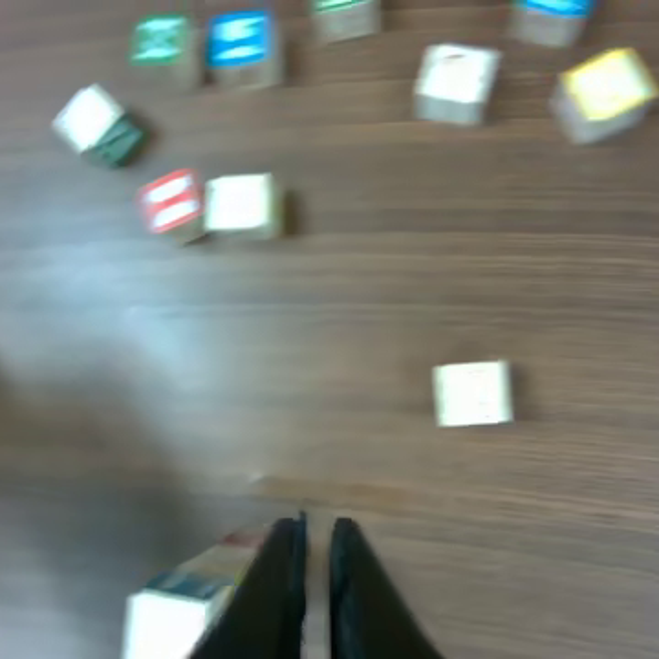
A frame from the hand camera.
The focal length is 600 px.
1. How far am I from the cube scrap located at x=92, y=125, measured at the fingertips?
around 0.330 meters
2. How far am I from the pale wooden cube located at x=246, y=204, measured at the fingertips?
around 0.257 meters
